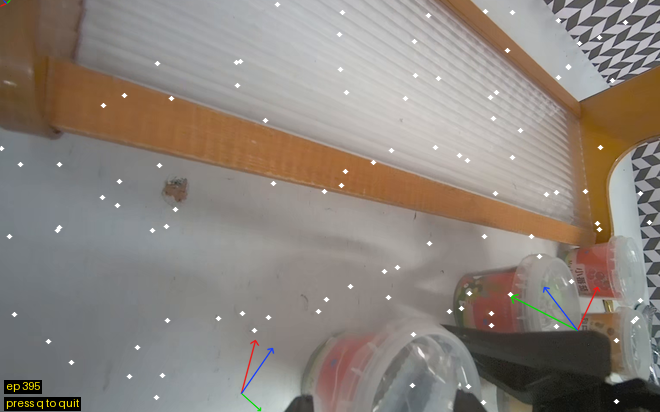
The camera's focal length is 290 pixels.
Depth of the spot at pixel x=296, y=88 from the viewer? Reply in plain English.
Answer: Its depth is about 17.9 cm.
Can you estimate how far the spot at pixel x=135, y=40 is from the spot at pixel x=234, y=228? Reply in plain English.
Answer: They're about 8.4 cm apart.
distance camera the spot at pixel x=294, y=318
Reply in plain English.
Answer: Estimated at 15.2 cm.
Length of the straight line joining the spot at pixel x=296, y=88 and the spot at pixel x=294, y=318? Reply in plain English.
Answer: Just about 12.2 cm.
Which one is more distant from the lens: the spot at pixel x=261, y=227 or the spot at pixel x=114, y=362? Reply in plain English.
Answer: That's the spot at pixel x=261, y=227.
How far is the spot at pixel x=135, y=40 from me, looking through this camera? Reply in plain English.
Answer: 14.2 cm from the camera.
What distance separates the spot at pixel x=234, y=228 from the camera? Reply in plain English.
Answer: Its depth is about 14.9 cm.
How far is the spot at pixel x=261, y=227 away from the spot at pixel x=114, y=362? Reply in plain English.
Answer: 7.6 cm or so.
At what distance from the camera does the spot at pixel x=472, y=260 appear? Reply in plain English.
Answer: About 23.3 cm.
